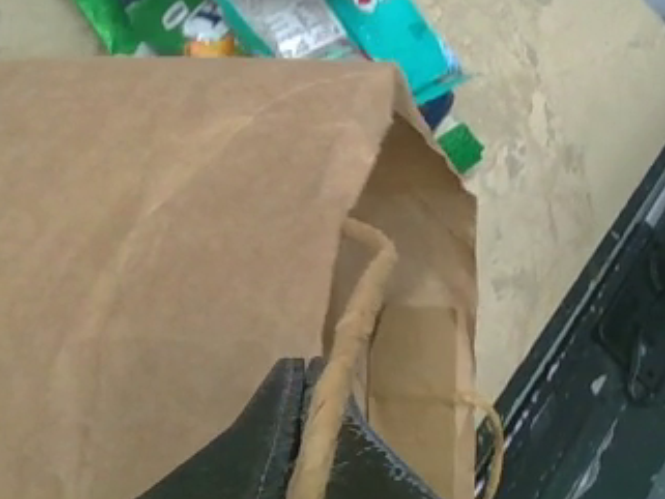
Question: Depth of the point at <585, 328> from the viewer?
Options: 130 centimetres | 60 centimetres | 28 centimetres
Answer: 60 centimetres

Question: What is the true 3D distance from the point at <562, 106> to the point at <593, 460>?
Options: 54 centimetres | 99 centimetres | 16 centimetres | 29 centimetres
Answer: 29 centimetres

Question: So how far away from us is the point at <593, 460> in this picture?
Options: 13 centimetres | 27 centimetres | 56 centimetres | 118 centimetres
Answer: 56 centimetres

Question: how far apart the point at <264, 400> and the point at <214, 466>
A rough figure will do.
Answer: 3 centimetres.

Question: What's the distance from my viewpoint to the point at <214, 466>?
Options: 84 centimetres | 19 centimetres | 9 centimetres | 40 centimetres
Answer: 9 centimetres

Question: Give me the depth of the point at <562, 106>.
Options: 68 centimetres | 124 centimetres
Answer: 68 centimetres

Question: Give me the direct distance from the point at <286, 475> to the point at <585, 328>.
Options: 30 centimetres | 55 centimetres
Answer: 55 centimetres

